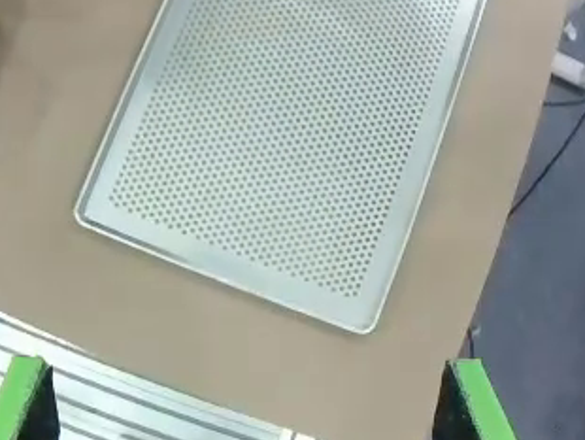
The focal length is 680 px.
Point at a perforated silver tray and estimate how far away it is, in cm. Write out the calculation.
Location: (268, 152)
Endpoints: (148, 40), (435, 155)
Span in the image = √((435 − 148)² + (155 − 40)²) = 309 px
Actual span ≈ 30.8 cm
Depth = focal length × actual span / span in the image = 680 × 30.8 / 309 = 67.8 cm
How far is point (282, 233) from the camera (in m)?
0.65
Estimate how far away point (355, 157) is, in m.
0.67
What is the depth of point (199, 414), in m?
0.76
